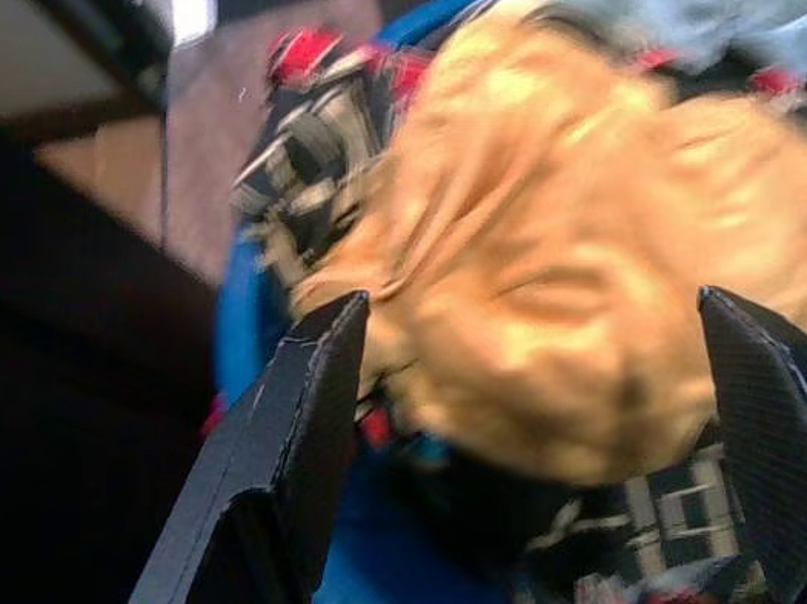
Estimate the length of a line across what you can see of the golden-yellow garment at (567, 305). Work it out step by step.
True size ≈ 13.2 cm
Edge pixels: (477, 454), (693, 100)
Size in the image = √((693 − 477)² + (454 − 100)²) = 415 px
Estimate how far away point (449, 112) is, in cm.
18.8
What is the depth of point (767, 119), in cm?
18.1
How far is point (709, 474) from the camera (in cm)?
23.6
